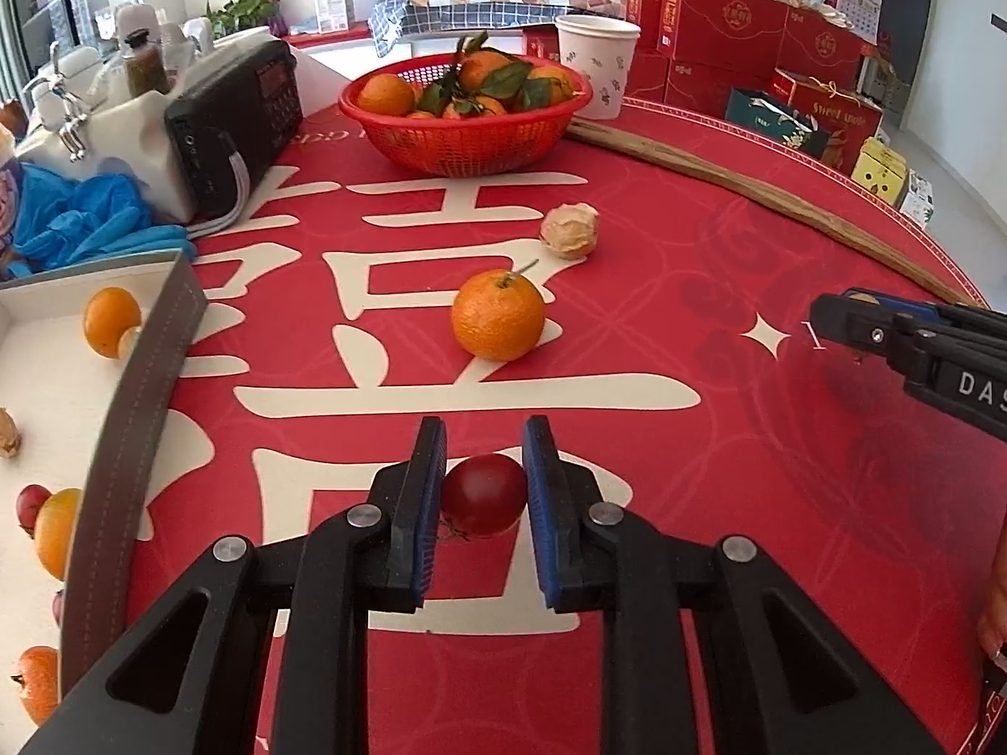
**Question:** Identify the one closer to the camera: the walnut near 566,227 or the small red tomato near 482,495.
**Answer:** small red tomato

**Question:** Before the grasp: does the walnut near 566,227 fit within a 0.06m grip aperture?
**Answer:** yes

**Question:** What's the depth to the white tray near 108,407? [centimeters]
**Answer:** 11.5

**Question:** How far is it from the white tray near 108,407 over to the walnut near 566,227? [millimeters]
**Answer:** 207

